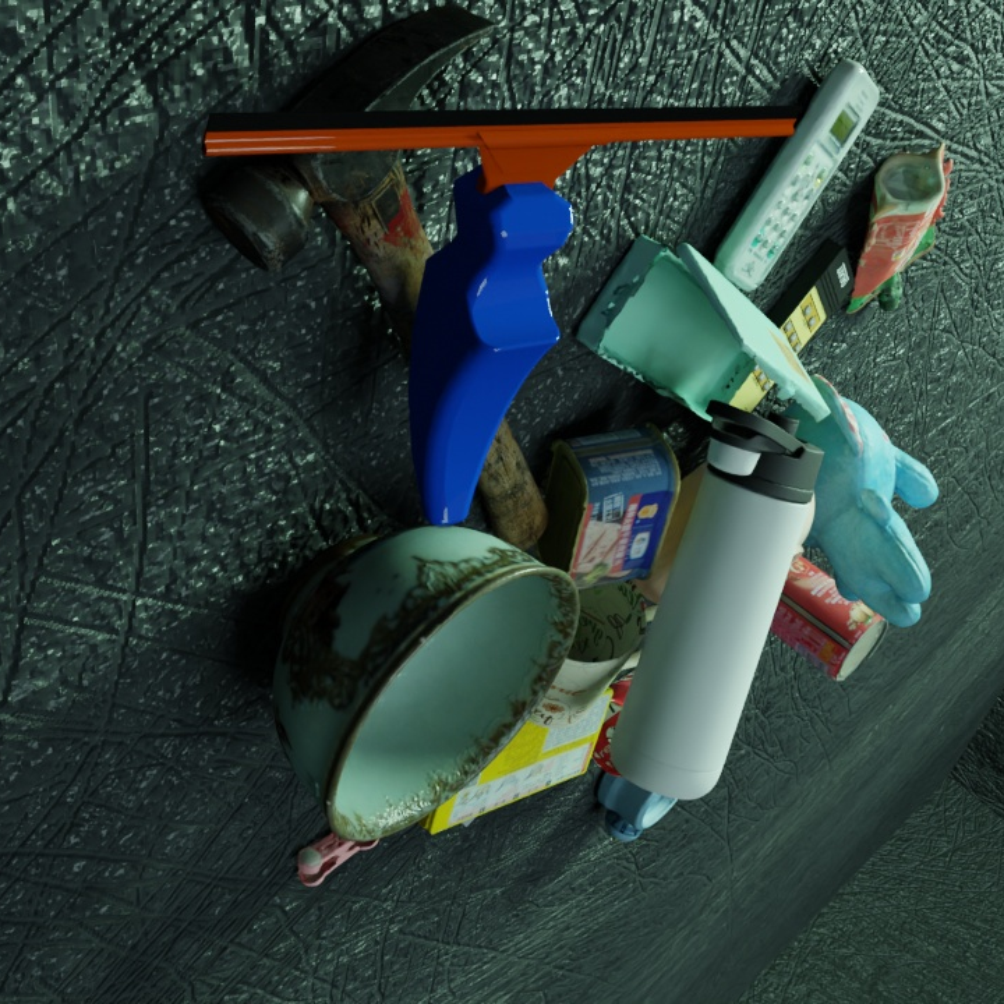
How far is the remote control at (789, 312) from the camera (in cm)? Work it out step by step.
Opposite edges: (851, 259), (729, 401)
True size across the view ≈ 12.4 cm
Apparent size = sqrt((851 - 729)^2 + (401 - 259)^2) = 187 px
Focal length ≈ 1280 px
Depth = focal length * true size / apparent size = 1280 * 12.4 / 187 = 84.9 cm
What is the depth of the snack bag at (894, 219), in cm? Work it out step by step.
Opposite edges: (919, 152), (884, 309)
True size across the view ≈ 11.1 cm
Apparent size = sqrt((919 - 884)^2 + (309 - 152)^2) = 161 px
Depth = focal length * true size / apparent size = 1280 * 11.1 / 161 = 88.2 cm
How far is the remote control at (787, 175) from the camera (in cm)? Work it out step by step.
Opposite edges: (866, 70), (730, 280)
True size across the view ≈ 14.0 cm
Apparent size = sqrt((866 - 730)^2 + (280 - 70)^2) = 250 px
Depth = focal length * true size / apparent size = 1280 * 14.0 / 250 = 71.7 cm
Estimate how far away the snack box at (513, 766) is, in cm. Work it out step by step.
Opposite edges: (424, 829), (608, 693)
True size across the view ≈ 15.5 cm
Apparent size = sqrt((608 - 424)^2 + (829 - 693)^2) = 229 px
Depth = focal length * true size / apparent size = 1280 * 15.5 / 229 = 86.6 cm
